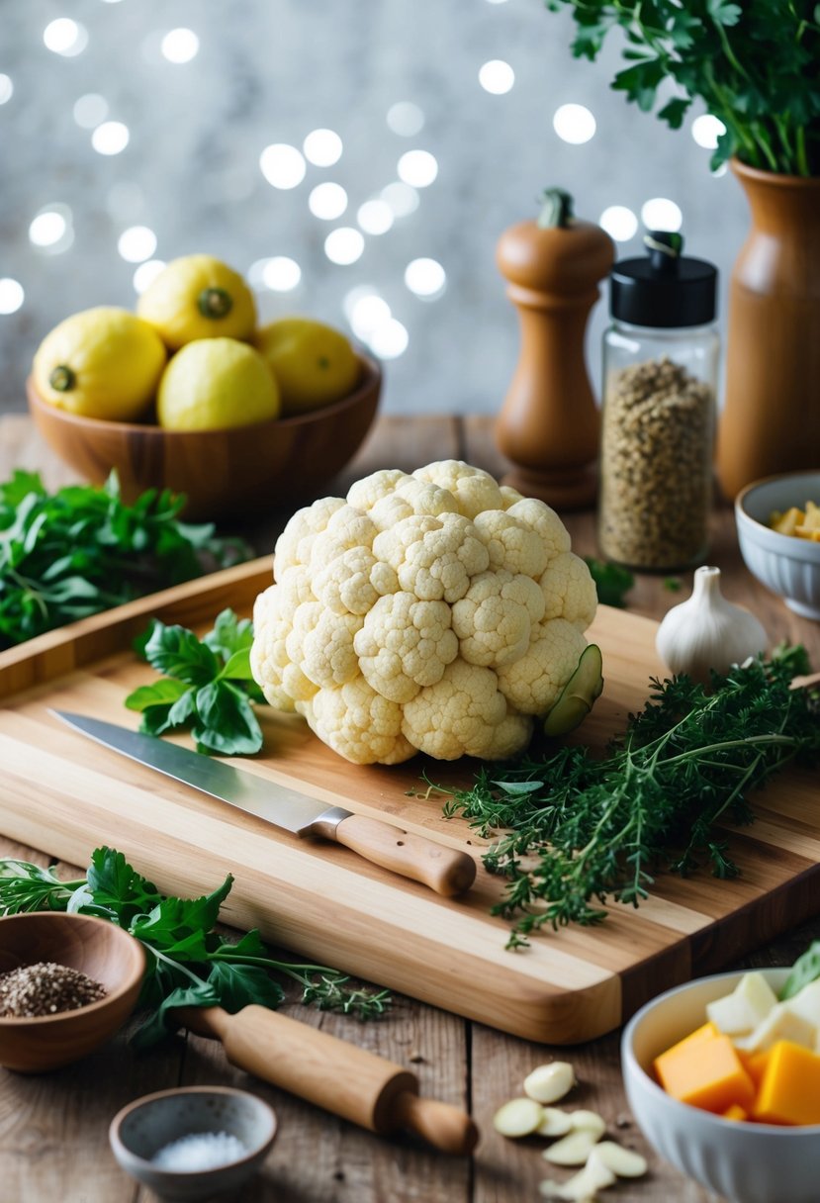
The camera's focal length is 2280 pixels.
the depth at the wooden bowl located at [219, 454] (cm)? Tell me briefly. Roughly 125.5 centimetres from the viewpoint.
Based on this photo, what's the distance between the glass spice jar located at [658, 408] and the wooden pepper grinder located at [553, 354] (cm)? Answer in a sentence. I'd say 10.5 centimetres.
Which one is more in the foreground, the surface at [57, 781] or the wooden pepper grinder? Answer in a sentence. The surface at [57, 781] is in front.
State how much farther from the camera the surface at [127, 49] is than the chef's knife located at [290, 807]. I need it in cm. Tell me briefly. Something like 53.1 centimetres.
